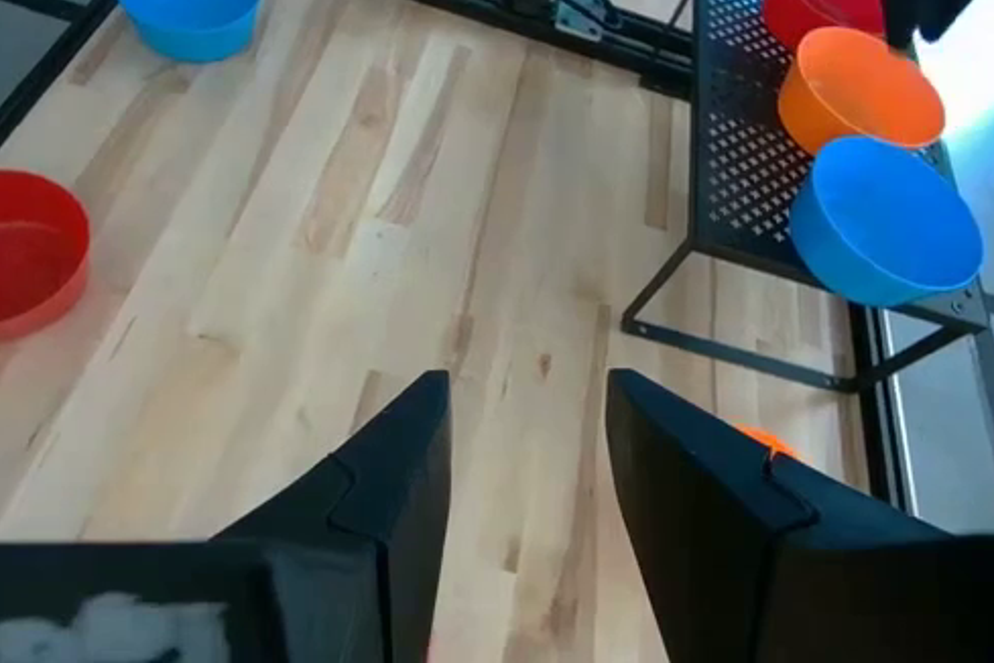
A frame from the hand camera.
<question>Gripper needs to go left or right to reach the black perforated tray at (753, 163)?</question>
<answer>Right</answer>
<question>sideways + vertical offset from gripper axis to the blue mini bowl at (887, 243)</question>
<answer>Right by 26.7 centimeters / down by 7.0 centimeters</answer>
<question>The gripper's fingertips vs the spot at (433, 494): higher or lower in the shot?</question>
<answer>Higher</answer>
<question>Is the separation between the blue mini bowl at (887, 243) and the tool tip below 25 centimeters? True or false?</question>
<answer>False</answer>
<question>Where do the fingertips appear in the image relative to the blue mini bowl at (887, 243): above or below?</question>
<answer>Below</answer>
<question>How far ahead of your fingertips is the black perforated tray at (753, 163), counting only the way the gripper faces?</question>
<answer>38.4 centimeters</answer>
